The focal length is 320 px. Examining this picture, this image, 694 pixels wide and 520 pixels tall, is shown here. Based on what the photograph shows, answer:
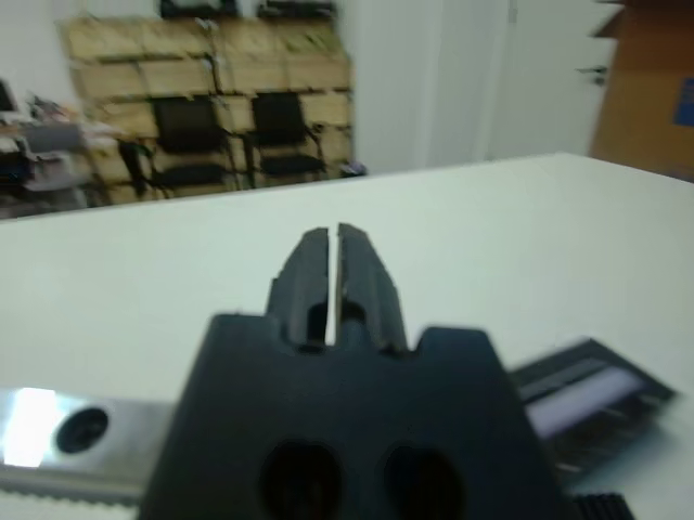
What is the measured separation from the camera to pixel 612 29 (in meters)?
1.712

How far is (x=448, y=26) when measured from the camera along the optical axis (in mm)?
2443

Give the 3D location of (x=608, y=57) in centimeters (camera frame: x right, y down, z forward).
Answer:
(164.4, -119.3, 181.0)

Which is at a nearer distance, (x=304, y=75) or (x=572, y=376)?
(x=572, y=376)

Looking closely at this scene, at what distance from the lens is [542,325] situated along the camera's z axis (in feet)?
0.859

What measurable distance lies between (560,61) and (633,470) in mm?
2803

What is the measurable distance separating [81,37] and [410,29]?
2.522m

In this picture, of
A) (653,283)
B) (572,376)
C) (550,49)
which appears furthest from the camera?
(550,49)

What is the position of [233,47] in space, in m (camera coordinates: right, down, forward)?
(-0.755, -1.725, 2.562)

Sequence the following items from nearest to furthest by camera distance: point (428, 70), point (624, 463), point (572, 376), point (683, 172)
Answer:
point (624, 463) < point (572, 376) < point (683, 172) < point (428, 70)

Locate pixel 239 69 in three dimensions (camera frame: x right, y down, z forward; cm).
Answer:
(-71.3, -154.4, 256.9)

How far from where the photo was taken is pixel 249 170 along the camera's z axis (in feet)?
8.313

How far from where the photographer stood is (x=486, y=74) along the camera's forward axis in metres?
2.579

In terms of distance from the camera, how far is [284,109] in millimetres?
2459

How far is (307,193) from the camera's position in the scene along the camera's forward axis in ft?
2.049

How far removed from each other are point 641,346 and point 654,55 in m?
2.214

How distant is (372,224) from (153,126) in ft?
8.987

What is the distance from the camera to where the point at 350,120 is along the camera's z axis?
276.4 cm

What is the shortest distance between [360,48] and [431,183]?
94.17 inches

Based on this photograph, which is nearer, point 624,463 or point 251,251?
point 624,463

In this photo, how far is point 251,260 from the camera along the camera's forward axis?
0.388 m

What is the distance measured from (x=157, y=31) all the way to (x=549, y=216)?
3.071m

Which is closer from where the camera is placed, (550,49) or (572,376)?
(572,376)
